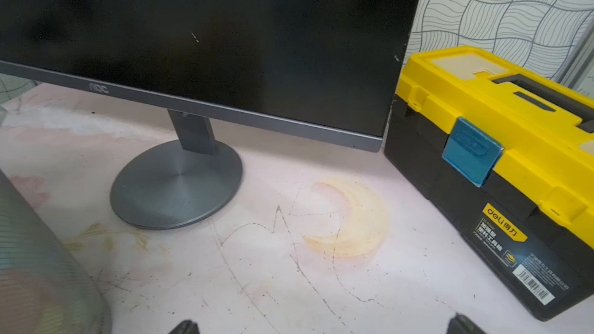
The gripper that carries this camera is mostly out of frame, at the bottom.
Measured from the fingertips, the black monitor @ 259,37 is 20.8 cm away.
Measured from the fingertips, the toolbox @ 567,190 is 27.8 cm away.
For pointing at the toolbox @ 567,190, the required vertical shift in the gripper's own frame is down.
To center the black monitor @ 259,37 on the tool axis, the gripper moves 5.2 cm left and 8.8 cm up.
